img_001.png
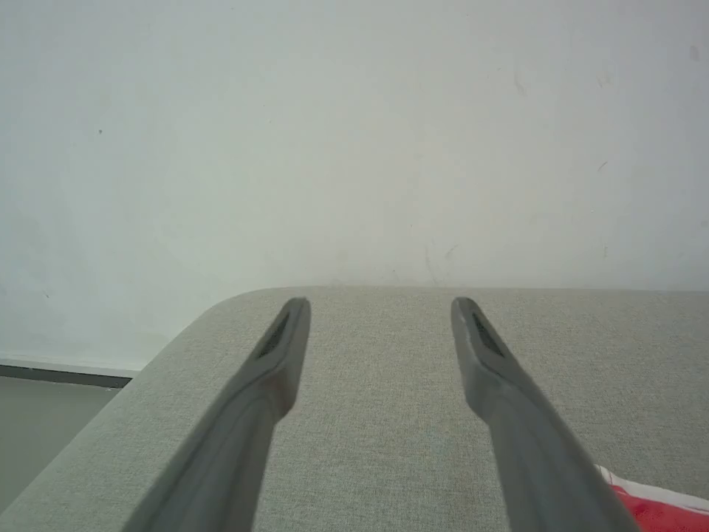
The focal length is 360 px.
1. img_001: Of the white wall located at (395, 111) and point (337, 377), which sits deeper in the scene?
Ranking the white wall located at (395, 111) and point (337, 377) by depth, the farther comes out as the white wall located at (395, 111).
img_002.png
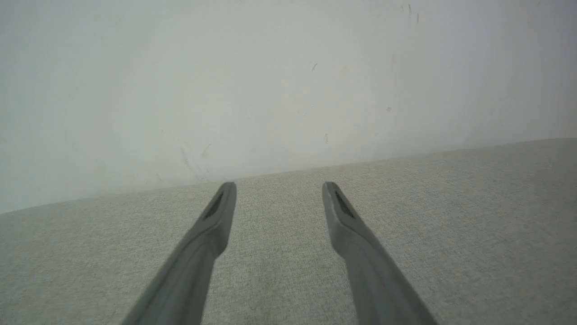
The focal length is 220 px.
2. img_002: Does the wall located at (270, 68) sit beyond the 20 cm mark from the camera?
Yes
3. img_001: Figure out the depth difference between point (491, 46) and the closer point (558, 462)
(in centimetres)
Along the optical axis, point (491, 46) is offset behind point (558, 462) by 36.2 cm.
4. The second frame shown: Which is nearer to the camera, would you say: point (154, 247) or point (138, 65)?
In the depth comparison of point (154, 247) and point (138, 65), the closer one is point (154, 247).
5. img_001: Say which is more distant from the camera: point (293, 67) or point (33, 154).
As for point (293, 67) and point (33, 154), the farther away is point (33, 154).
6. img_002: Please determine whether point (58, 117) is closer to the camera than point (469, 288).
No
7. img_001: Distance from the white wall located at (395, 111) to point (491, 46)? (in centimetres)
Measured in 3D, the distance from point (491, 46) to the white wall located at (395, 111) is 14.1 cm.
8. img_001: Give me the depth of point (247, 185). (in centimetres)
The estimated depth of point (247, 185) from the camera is 59.7 cm.
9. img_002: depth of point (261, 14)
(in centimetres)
Point (261, 14) is at a depth of 31.4 cm.
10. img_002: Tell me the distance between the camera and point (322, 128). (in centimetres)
The photo places point (322, 128) at a depth of 42.3 cm.
